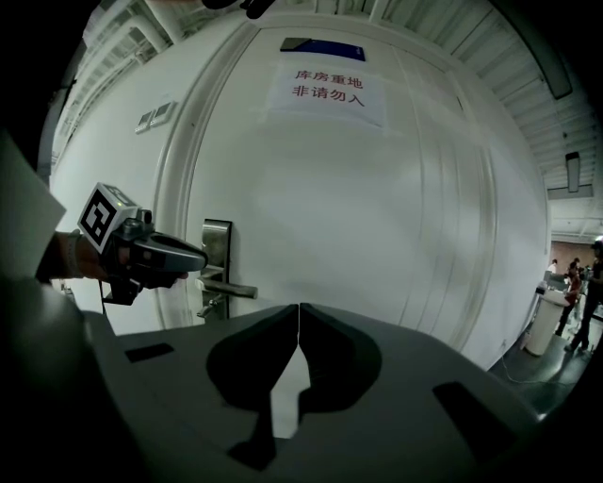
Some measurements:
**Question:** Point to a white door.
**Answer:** (377,237)

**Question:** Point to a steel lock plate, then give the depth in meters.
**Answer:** (218,259), 0.289 meters

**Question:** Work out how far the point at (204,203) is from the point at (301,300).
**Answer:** roughly 0.317 meters

